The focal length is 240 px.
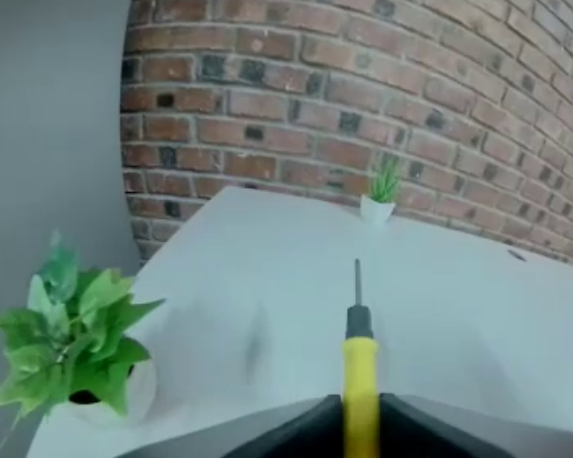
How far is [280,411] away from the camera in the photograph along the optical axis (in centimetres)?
13.9

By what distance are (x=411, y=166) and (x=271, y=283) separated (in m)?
0.411

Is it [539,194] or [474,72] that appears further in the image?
[539,194]

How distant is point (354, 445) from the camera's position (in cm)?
7.6

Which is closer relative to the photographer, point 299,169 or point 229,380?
point 229,380

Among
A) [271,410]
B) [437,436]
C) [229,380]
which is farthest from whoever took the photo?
[229,380]

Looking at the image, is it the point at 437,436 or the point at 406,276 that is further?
the point at 406,276

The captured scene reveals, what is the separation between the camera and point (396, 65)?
409mm

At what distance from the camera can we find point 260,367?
17.2 cm

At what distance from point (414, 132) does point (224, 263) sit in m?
0.442

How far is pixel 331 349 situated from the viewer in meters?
0.190

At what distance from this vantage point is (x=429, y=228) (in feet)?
1.645

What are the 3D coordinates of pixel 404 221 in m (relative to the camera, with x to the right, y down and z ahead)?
(0.262, -0.024, 0.508)

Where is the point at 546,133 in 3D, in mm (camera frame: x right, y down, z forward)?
(613, -284, 391)

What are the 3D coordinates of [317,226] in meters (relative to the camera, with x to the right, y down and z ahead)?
(0.051, -0.005, 0.415)

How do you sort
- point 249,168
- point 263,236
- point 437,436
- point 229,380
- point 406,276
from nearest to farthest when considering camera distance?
point 437,436
point 229,380
point 406,276
point 263,236
point 249,168

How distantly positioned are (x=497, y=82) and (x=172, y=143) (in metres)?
0.692

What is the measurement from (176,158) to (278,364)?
492 millimetres

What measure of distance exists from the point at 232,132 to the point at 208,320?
397mm

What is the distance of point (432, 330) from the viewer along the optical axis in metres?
0.215

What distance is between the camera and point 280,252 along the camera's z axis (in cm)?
32.7

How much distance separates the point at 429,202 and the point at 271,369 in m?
0.520

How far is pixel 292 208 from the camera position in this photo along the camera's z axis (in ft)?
1.552
